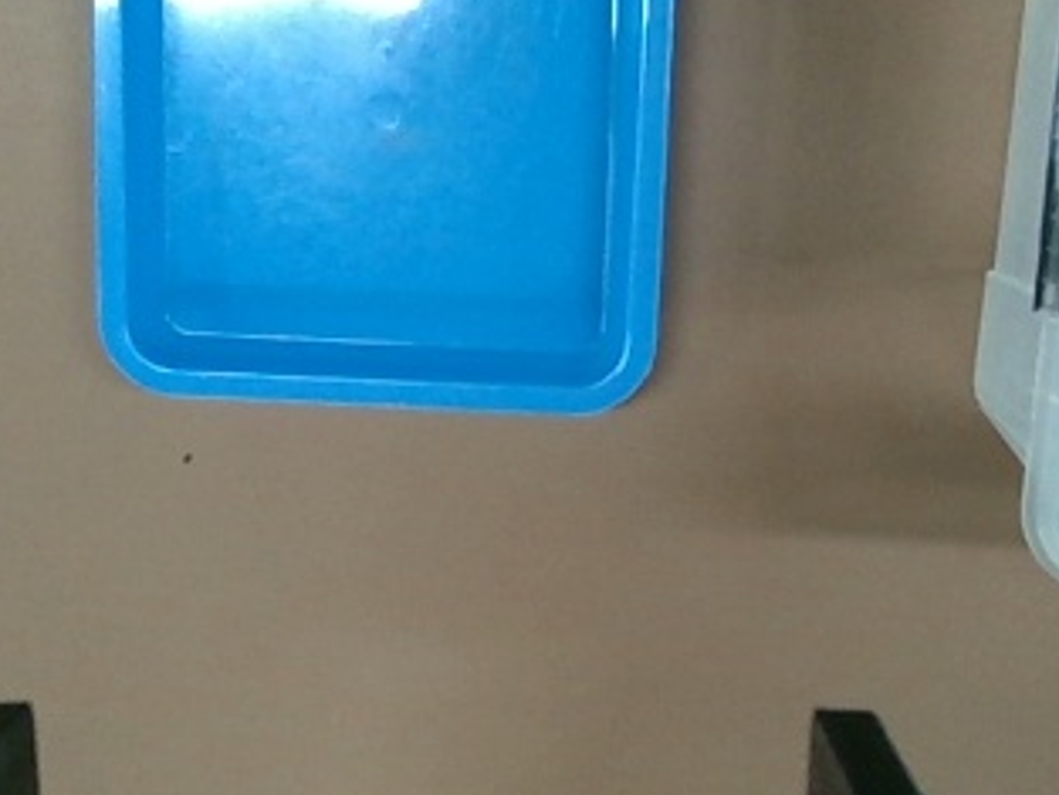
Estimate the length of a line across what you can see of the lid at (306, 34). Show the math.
Physical size ≈ 26.2 cm
Opposite edges: (96, 30), (668, 42)
Size in the image = √((668 − 96)² + (42 − 30)²) = 572 px
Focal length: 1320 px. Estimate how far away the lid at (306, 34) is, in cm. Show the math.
Depth = focal length × physical size / size in the image = 1320 × 26.2 / 572 = 60.5 cm
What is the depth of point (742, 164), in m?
0.624
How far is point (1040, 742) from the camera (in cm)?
66.4
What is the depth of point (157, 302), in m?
0.640
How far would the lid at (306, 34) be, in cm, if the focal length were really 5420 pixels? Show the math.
Depth = focal length × physical size / size in the image = 5420 × 26.2 / 572 = 248.3 cm
